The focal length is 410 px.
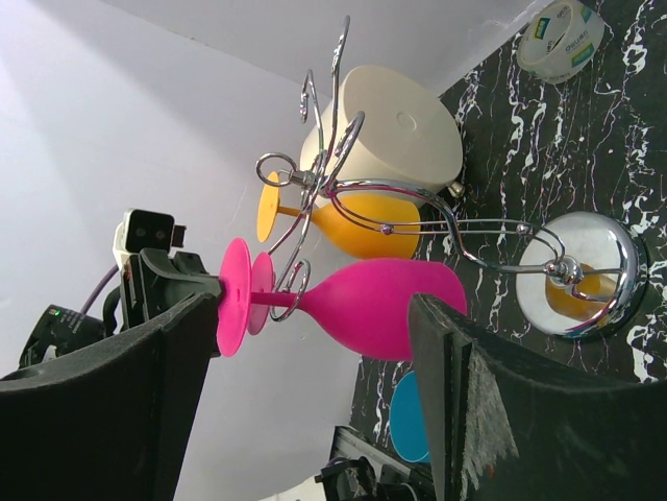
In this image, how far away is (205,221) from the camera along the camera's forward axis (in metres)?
0.834

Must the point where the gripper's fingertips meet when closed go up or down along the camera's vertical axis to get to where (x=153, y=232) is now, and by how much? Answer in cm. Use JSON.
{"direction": "up", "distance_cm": 3.8}

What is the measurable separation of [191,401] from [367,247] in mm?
343

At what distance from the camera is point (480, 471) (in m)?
0.082

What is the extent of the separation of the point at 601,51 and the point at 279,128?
617 millimetres

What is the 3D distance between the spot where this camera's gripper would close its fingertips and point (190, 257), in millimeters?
254

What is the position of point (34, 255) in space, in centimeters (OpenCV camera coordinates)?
(-53.0, 0.1, 71.9)

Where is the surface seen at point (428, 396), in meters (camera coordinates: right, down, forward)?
(0.028, 0.042, 0.121)

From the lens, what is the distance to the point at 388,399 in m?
0.738

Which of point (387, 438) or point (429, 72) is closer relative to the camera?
point (387, 438)

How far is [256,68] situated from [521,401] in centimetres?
98.0

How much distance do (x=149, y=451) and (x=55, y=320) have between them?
328 millimetres

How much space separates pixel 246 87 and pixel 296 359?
23.72 inches

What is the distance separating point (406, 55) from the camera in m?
0.813

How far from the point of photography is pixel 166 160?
0.820 m

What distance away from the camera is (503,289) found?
0.547 m

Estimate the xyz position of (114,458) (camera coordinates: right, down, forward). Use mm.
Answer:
(-41, 38, 75)

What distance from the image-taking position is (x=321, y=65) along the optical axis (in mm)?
883

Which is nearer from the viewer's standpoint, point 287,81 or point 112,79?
point 112,79

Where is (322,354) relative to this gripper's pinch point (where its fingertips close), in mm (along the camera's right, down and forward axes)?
(-17, 199, 739)

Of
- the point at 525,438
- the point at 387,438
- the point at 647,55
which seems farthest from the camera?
the point at 387,438

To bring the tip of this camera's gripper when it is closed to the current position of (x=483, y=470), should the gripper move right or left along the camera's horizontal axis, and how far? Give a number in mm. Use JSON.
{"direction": "right", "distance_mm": 38}

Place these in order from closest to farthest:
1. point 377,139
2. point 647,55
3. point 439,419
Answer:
point 439,419 → point 647,55 → point 377,139

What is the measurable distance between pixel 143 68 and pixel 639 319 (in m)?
0.918

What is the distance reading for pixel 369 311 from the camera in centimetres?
28.4

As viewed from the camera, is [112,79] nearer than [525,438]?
No

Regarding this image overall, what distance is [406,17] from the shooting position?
0.731m
